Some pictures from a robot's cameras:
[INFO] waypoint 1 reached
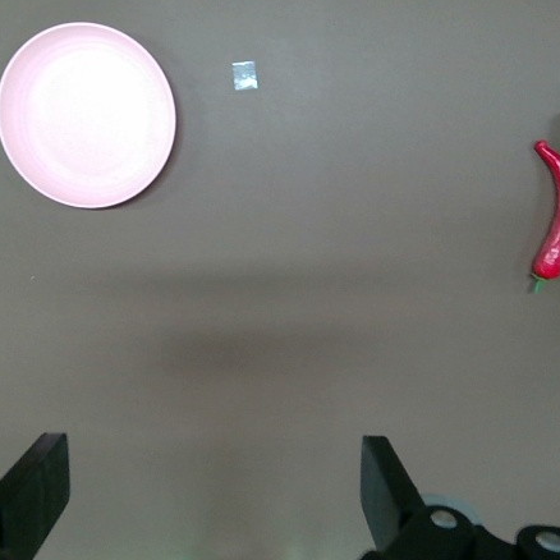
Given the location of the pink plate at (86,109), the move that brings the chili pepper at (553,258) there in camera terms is 532 mm left, 169 mm up and 5 mm back.
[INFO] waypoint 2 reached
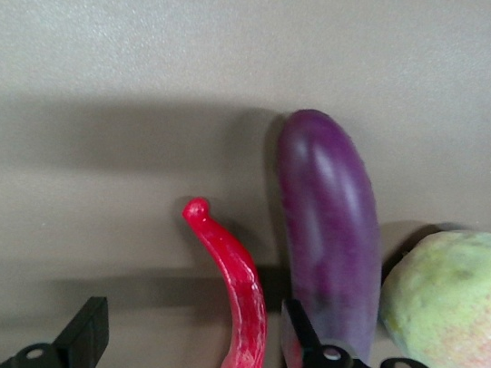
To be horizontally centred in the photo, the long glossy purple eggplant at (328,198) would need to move left.
